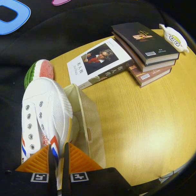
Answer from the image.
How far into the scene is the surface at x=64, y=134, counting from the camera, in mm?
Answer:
127mm
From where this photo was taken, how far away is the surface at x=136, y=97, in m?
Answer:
0.374m
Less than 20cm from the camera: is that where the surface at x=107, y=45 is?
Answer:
nope
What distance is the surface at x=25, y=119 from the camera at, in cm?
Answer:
12.8cm
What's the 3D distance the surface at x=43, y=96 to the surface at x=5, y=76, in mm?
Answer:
830mm
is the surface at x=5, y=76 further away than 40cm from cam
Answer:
yep
